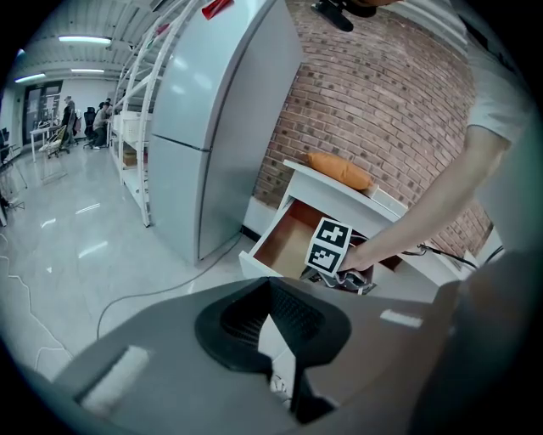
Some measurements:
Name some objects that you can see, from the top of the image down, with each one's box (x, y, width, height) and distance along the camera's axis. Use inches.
orange cushion: [307, 153, 65, 37], 24.1 in
white drawer cabinet: [239, 161, 226, 132], 13.7 in

